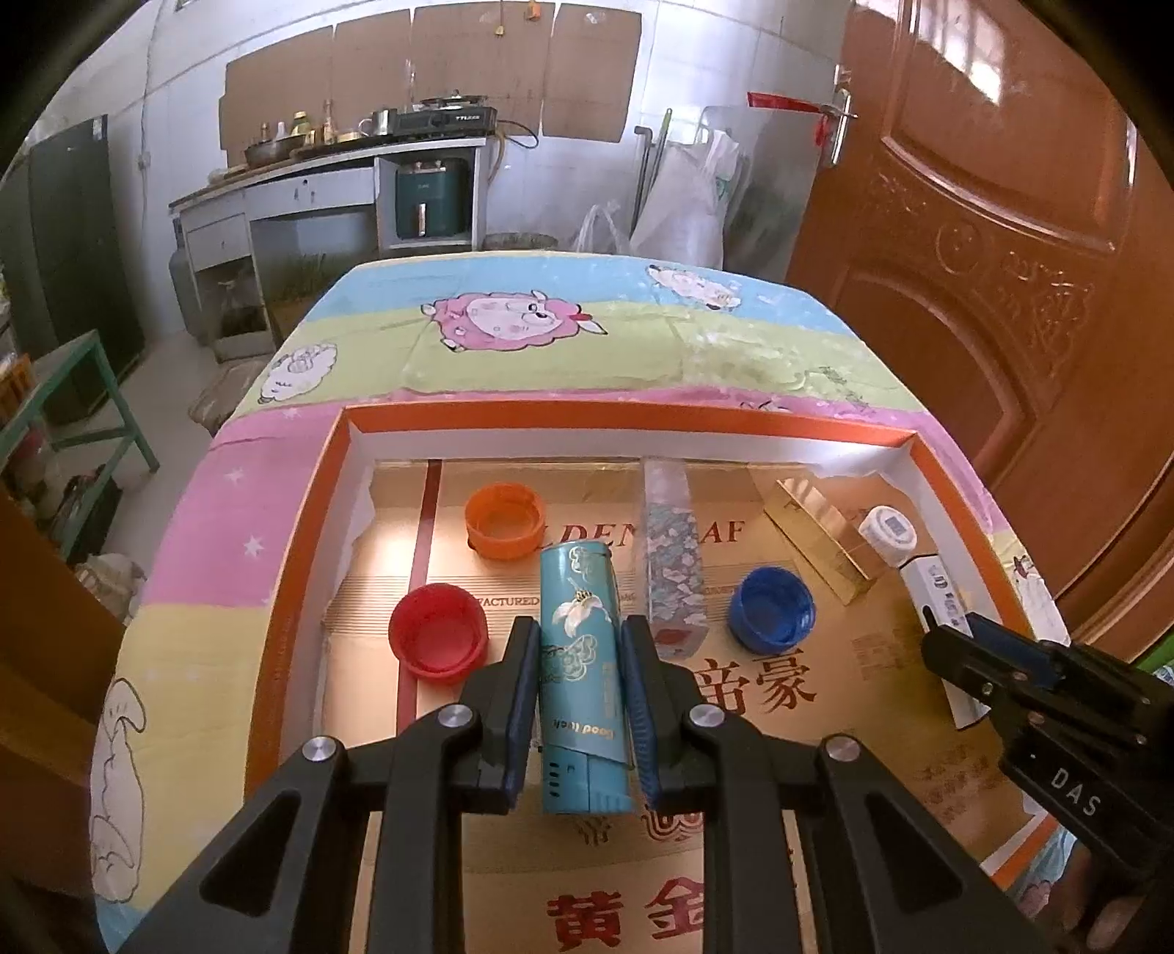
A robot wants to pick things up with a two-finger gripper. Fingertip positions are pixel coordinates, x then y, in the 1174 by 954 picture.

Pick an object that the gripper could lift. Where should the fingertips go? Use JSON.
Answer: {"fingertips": [[440, 531], [572, 527]]}

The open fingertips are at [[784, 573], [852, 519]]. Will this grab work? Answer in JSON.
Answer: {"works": true}

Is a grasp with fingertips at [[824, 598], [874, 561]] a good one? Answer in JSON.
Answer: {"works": true}

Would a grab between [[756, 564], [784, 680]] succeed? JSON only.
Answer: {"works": true}

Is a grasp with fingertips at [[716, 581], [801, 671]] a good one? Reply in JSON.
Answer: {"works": true}

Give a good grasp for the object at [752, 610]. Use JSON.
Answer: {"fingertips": [[712, 573], [816, 666]]}

